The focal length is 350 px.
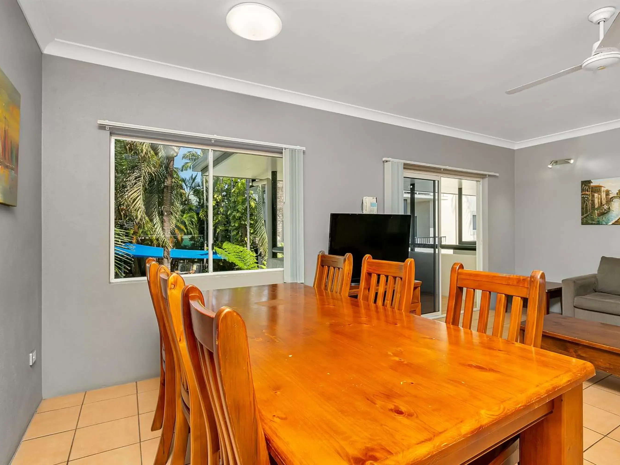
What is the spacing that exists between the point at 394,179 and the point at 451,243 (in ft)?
5.29

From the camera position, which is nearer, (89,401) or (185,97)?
(89,401)

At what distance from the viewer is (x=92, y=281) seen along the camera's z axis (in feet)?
9.10

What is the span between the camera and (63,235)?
2676mm

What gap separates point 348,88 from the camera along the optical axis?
134 inches

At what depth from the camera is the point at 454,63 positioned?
2856 millimetres

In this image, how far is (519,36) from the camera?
2442 millimetres

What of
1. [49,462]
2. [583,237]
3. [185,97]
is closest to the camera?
[49,462]

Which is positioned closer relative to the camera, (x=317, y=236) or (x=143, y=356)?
(x=143, y=356)

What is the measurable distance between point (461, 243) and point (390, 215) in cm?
194

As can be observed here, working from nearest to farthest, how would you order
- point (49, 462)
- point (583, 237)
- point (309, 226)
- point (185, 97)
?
point (49, 462) < point (185, 97) < point (309, 226) < point (583, 237)

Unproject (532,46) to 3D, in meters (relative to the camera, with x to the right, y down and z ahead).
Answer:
(1.66, -1.38, 2.57)

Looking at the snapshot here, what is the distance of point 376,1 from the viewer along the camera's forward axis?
6.90ft

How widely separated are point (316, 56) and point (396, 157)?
5.98ft

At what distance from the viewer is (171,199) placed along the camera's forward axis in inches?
125

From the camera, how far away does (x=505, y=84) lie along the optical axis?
3.24 meters

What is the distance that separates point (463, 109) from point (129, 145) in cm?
343

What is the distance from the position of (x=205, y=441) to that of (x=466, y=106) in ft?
13.0

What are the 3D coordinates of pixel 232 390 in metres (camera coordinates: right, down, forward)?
(-0.13, 0.26, 0.59)

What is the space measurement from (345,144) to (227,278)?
1.90 meters

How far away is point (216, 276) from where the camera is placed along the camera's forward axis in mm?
3277

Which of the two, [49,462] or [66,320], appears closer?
[49,462]

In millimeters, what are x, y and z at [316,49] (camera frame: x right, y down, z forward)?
(54, -1383, 2677)
